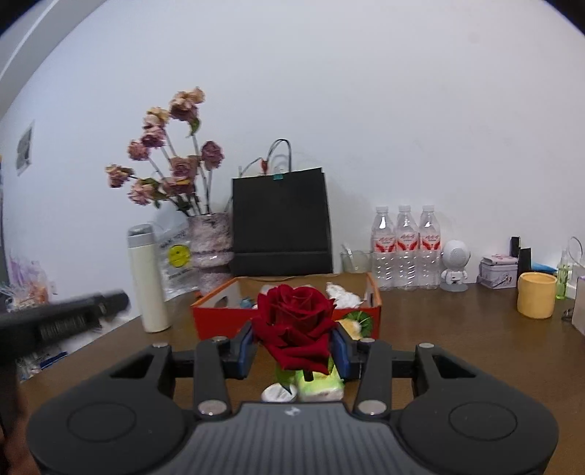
distance from the surface at (288, 293) to the surface at (433, 182) is roughly 0.70 m
In the real scene, the surface at (150, 164) and the surface at (341, 205) are separated by 0.68 m, point to point.
The distance between the lens and the surface at (261, 368) is 0.38 m.
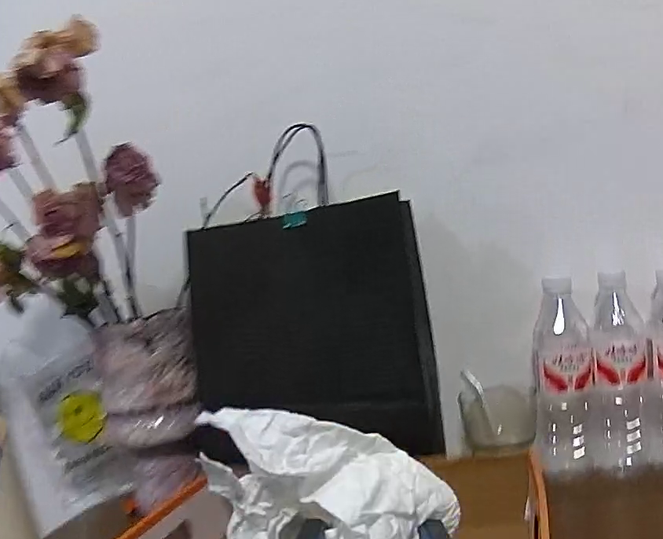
distance from the surface at (615, 282) to the surface at (255, 76) is roughly 0.49 m
In the real scene, the surface at (34, 289) and the surface at (438, 378) are separated by 0.49 m, point to point.
The distance between the lens and the surface at (615, 282) is 0.57 m.
